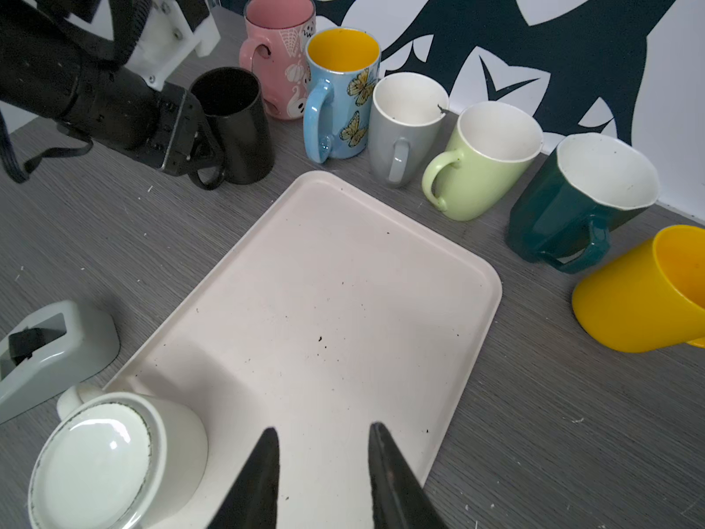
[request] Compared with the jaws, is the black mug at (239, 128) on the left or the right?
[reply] left
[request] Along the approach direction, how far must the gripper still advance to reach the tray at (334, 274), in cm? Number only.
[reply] 23.1
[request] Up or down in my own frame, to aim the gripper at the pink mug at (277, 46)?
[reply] up
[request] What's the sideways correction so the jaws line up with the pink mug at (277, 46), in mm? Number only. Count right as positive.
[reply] -65
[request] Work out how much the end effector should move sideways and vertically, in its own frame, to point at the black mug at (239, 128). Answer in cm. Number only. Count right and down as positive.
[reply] (-10.2, -6.9)
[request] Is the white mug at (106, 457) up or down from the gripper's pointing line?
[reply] down
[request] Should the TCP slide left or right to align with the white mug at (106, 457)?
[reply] left
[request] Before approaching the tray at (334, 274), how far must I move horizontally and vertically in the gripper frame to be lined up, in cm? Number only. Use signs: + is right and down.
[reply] (0.2, 6.7)
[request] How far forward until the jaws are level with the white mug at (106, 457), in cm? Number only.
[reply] 5.2
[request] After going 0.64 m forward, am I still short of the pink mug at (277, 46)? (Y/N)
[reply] N
